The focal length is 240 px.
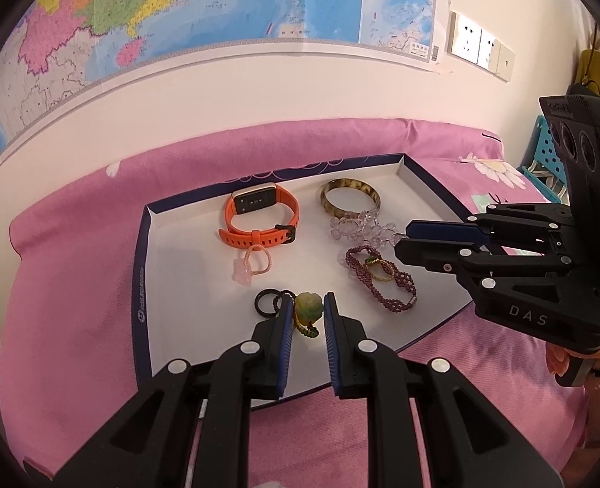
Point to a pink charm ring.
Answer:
(252, 263)

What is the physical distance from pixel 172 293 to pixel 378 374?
16.1cm

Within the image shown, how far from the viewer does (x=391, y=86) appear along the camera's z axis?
0.922ft

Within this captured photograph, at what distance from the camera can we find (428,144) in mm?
346

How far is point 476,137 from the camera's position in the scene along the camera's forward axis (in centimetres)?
37.6

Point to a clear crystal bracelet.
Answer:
(361, 230)

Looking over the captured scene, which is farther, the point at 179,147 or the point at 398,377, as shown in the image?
the point at 179,147

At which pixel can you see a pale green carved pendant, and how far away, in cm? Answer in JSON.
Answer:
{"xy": [309, 307], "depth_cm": 11.8}

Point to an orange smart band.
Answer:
(262,219)

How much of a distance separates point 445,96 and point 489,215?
0.336m

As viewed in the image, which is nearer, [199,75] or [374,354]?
[374,354]

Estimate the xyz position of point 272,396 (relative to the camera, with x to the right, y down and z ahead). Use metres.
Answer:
(-0.009, 0.049, 0.066)

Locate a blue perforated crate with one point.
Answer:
(546, 172)

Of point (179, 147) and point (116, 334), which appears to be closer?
point (116, 334)

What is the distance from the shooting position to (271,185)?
8.49 inches

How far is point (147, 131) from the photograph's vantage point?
0.226 meters

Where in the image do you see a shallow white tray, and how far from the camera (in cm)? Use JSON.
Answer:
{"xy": [138, 293], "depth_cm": 13.7}

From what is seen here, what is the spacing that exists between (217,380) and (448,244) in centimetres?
13.2

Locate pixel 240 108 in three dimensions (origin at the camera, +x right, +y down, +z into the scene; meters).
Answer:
(-0.074, -0.165, 0.253)

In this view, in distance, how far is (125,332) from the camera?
5.52 inches

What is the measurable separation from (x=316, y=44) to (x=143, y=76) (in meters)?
0.207

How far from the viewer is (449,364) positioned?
6.3 centimetres

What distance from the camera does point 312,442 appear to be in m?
0.104
